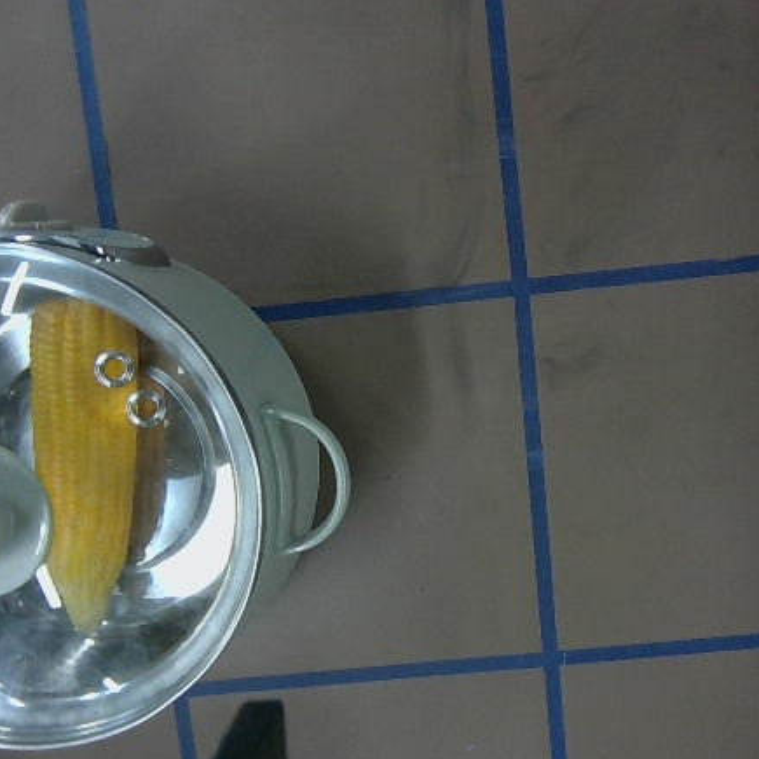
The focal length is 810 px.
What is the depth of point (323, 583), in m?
0.515
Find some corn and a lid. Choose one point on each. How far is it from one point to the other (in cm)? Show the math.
Corn: at (82, 428), depth: about 40.9 cm
Lid: at (82, 529), depth: about 41.8 cm
Offset across the image: about 5.3 cm
Depth offset = 41.8 - 40.9 = 0.9 cm
Straight-line distance = sqrt(offset across the image^2 + depth offset^2) = sqrt(5.3^2 + 0.9^2) = 5.4 cm
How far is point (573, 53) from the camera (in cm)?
46.8
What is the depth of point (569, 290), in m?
0.487
